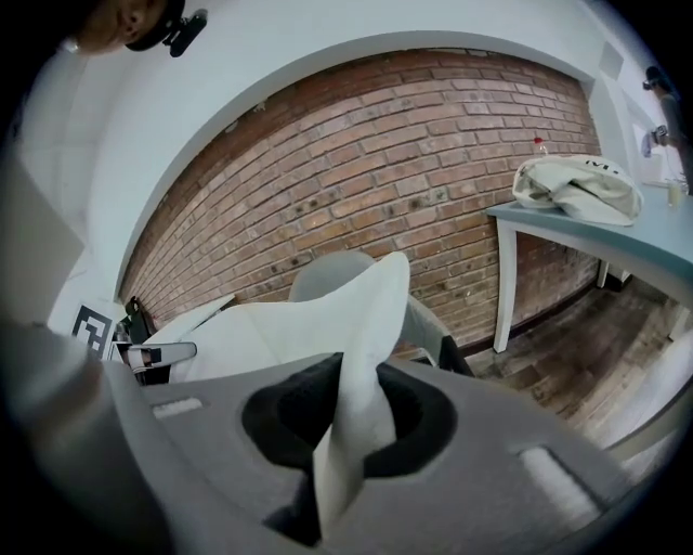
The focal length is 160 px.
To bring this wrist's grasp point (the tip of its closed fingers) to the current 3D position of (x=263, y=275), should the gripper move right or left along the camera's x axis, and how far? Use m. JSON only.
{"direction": "left", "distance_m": 0.378}

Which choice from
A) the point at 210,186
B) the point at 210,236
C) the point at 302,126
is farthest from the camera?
the point at 210,236

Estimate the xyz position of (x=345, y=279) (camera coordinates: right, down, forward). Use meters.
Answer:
(-0.009, 0.014, 0.453)

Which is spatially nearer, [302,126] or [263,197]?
[302,126]

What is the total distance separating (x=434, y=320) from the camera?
0.305 meters

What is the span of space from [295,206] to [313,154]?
198mm

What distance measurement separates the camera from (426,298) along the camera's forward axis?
0.645 metres

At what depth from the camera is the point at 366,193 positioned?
0.527m

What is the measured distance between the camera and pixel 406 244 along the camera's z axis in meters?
0.575

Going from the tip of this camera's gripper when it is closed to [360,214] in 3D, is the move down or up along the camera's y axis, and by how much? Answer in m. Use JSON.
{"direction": "up", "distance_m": 0.263}

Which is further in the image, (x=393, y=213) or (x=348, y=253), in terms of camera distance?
(x=393, y=213)

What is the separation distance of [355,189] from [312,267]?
0.998ft

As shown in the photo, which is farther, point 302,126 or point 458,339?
point 458,339

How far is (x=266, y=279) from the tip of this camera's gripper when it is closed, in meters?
0.689

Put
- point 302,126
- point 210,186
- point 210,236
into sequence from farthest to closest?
point 210,236
point 210,186
point 302,126

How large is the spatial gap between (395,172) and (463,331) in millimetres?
770

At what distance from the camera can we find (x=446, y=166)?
1.506 feet

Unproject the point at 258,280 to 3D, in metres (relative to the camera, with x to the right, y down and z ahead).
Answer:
(-0.419, 0.029, 0.700)

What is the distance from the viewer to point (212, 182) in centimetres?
55.1

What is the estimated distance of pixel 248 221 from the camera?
0.604 meters

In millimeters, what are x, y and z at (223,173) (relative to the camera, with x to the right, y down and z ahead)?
(-536, -426, 535)

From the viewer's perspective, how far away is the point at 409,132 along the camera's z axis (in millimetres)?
433

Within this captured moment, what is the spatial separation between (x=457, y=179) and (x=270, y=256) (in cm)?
77.9

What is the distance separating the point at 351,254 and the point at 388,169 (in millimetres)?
322

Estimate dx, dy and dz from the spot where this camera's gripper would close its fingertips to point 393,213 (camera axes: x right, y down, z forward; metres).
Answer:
(0.161, -0.265, 0.435)

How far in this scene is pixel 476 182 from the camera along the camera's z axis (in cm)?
46.0

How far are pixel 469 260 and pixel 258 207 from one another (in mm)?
864
